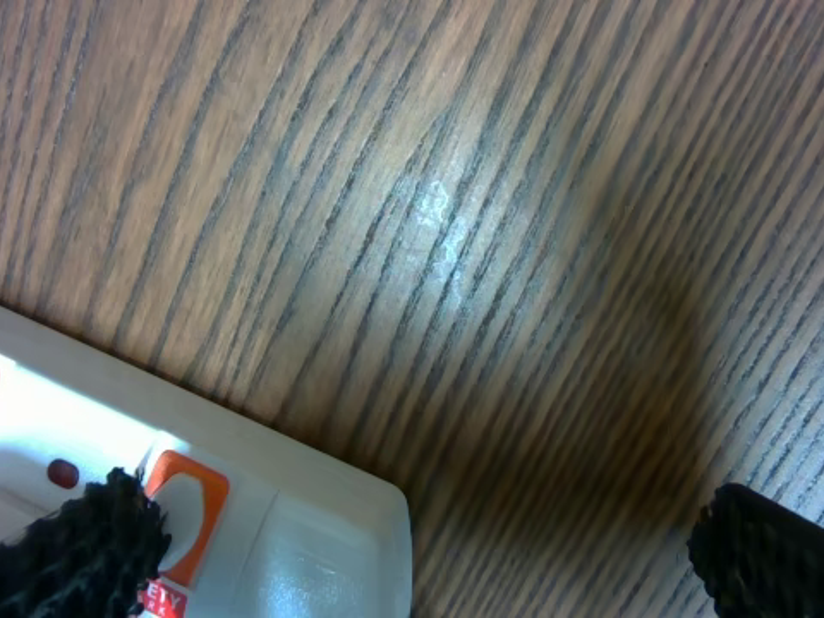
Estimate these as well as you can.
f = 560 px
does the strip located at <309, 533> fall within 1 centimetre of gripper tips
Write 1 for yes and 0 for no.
0
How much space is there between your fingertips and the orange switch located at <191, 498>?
Looks like 5 centimetres.
